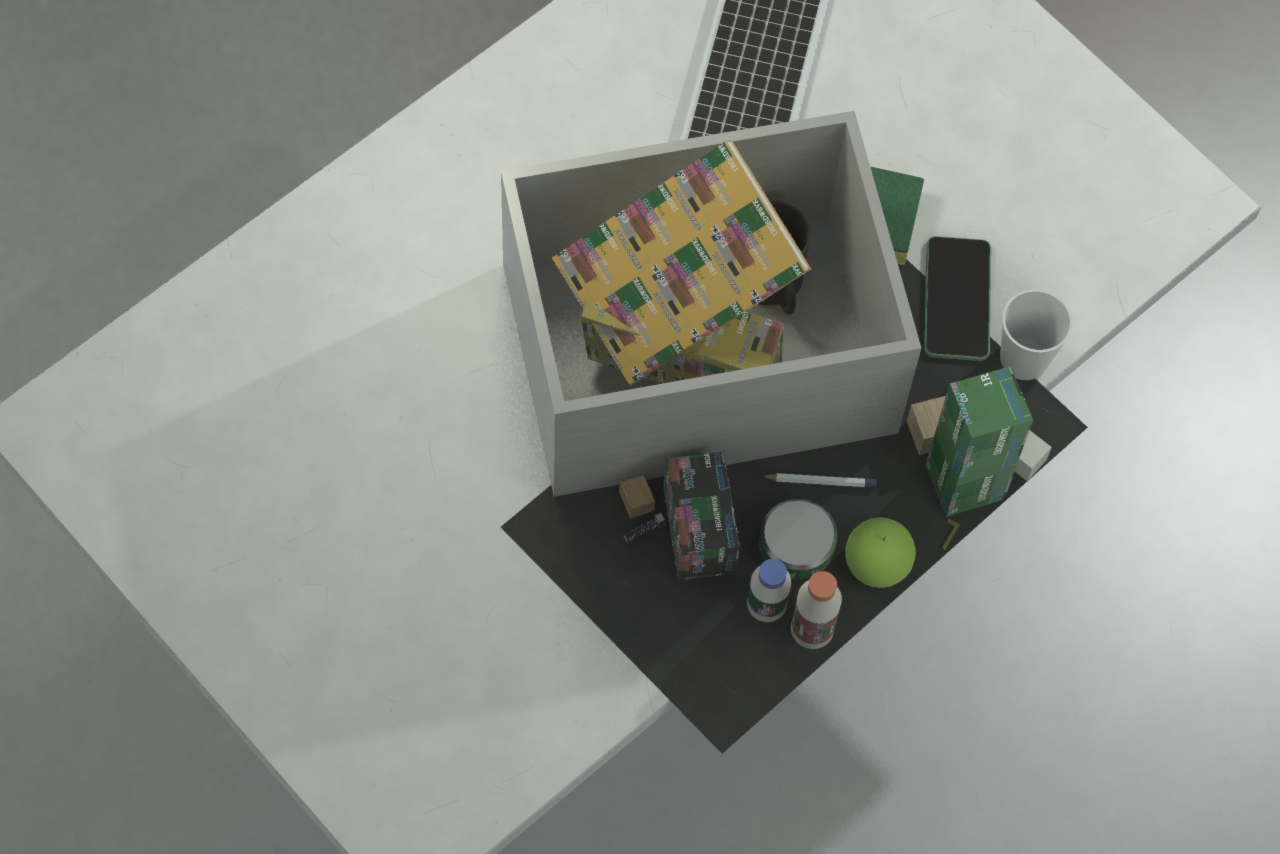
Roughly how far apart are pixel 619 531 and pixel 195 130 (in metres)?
1.305

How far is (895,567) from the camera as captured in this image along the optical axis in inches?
125.59

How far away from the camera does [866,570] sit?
10.478ft

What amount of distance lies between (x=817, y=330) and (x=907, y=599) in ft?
2.395

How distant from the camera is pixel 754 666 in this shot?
3199 mm

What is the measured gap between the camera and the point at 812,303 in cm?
338.5

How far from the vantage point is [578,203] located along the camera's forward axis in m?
3.276

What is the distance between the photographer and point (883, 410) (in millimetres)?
3254

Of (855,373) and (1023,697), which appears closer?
(855,373)

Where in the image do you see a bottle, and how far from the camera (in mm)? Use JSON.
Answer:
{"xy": [769, 591], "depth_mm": 3154}

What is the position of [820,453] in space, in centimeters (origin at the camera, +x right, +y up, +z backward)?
(20.5, -3.0, -330.9)

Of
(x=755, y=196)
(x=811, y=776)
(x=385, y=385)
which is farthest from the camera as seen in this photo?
(x=811, y=776)

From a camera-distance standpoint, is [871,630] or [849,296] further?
[871,630]

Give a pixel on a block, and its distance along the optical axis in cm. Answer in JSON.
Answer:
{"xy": [637, 496], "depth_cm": 324.9}

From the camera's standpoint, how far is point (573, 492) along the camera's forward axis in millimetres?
3278

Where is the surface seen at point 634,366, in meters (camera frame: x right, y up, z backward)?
(-0.006, 0.066, -3.175)

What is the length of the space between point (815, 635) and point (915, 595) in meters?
0.845

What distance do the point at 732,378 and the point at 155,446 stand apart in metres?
0.675

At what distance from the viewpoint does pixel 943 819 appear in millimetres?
3863
